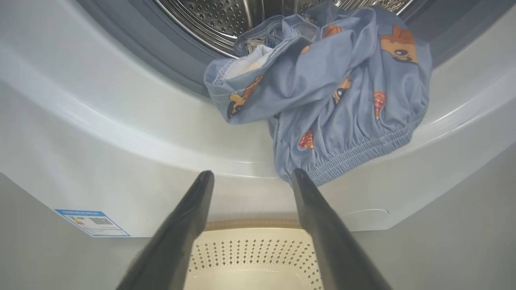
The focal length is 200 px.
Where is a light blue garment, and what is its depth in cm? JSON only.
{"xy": [332, 79], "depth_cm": 13.7}
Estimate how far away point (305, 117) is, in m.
0.158
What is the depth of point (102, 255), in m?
0.333
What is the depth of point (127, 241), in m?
0.350
